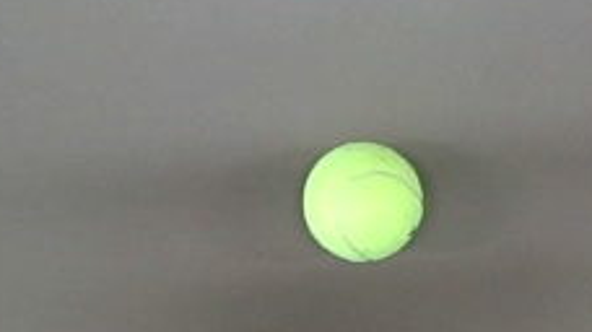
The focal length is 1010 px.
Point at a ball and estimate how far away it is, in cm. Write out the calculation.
Position in the image: (359, 206)
Opposite edges: (302, 202), (424, 202)
Size in pixels = 424 - 302 = 122 px
Physical size: about 6.6 cm
Depth = focal length * physical size / size in pixels = 1010 * 6.6 / 122 = 54.6 cm
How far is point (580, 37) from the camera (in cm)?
57.6
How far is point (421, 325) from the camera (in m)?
0.60
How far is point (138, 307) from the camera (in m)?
0.59
